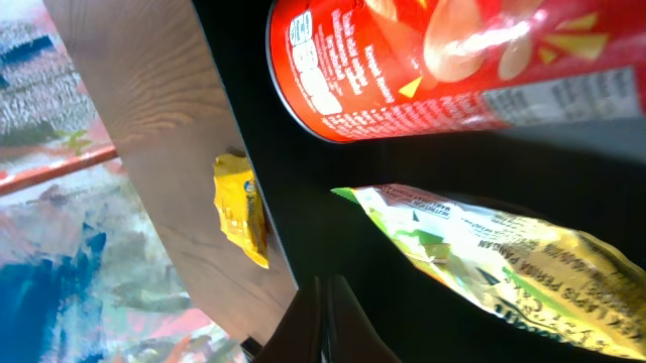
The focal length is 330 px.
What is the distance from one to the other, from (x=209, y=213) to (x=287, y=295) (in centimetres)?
16.2

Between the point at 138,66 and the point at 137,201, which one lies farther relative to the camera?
the point at 137,201

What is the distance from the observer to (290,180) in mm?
142

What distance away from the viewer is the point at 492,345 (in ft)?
0.500

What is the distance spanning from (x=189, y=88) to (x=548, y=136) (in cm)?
31.5

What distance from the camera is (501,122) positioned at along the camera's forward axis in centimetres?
8.0

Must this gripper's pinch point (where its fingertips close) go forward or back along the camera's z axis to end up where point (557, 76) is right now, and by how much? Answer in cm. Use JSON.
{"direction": "back", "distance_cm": 3.4}

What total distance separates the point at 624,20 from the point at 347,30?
54mm

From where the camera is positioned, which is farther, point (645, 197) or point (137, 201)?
point (137, 201)

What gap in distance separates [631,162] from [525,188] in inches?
1.33

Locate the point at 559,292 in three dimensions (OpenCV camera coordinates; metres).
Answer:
(0.078, 0.037, 0.105)

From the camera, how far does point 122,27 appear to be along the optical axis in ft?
1.307

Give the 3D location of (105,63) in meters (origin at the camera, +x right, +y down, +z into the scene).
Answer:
(-0.340, -0.185, 0.515)

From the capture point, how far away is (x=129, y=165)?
2.336 ft

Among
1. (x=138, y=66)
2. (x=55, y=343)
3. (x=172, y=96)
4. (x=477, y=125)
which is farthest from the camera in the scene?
(x=55, y=343)

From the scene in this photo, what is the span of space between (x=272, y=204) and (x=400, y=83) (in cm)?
7.7

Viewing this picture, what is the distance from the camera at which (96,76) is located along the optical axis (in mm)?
593

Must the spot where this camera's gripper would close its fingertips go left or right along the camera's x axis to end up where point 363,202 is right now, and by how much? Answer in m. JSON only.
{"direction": "right", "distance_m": 0.019}

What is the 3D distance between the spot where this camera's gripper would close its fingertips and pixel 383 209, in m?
0.056

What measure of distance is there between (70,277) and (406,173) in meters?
1.088

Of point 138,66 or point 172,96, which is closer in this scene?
point 172,96

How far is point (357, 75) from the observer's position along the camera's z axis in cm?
8.9

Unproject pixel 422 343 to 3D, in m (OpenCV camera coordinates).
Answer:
(0.049, 0.079, 0.157)

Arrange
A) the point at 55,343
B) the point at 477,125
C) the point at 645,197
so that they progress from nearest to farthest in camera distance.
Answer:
the point at 477,125 → the point at 645,197 → the point at 55,343

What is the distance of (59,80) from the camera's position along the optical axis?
2.850ft

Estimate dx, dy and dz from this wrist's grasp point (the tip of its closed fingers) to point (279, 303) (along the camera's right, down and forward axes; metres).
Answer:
(-0.050, 0.117, 0.308)

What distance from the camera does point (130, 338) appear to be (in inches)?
39.97
